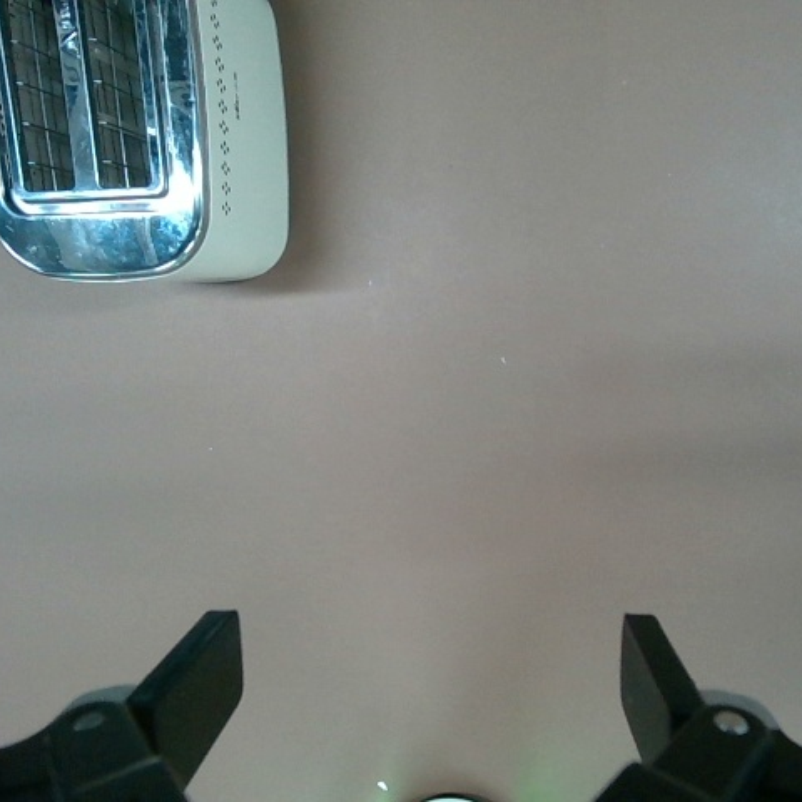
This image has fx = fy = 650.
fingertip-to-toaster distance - 435 mm.
